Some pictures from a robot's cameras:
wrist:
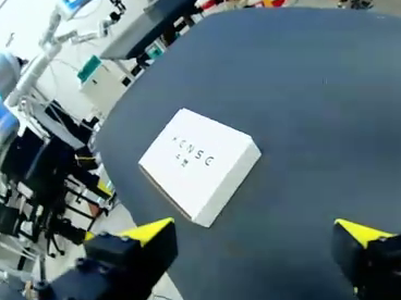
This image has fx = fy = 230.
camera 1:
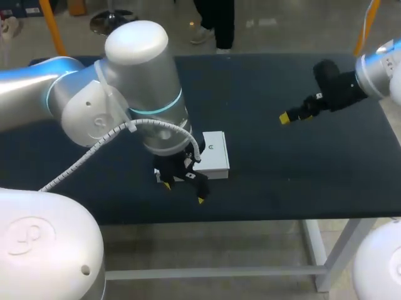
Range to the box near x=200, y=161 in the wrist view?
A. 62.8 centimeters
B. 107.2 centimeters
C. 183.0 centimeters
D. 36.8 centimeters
D.
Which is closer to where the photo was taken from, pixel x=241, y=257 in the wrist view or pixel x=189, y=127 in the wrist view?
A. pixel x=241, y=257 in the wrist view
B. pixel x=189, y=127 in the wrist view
A.
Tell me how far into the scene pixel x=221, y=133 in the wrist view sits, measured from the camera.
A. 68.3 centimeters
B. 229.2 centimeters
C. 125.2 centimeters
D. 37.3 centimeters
D.
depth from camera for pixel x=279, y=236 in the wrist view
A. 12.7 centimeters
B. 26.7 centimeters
B.
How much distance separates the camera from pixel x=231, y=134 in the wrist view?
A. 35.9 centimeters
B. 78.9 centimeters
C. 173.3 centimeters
A.
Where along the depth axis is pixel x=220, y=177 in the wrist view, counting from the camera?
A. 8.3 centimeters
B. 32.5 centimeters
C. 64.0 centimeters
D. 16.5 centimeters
B.
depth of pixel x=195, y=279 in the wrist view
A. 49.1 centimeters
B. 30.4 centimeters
B.
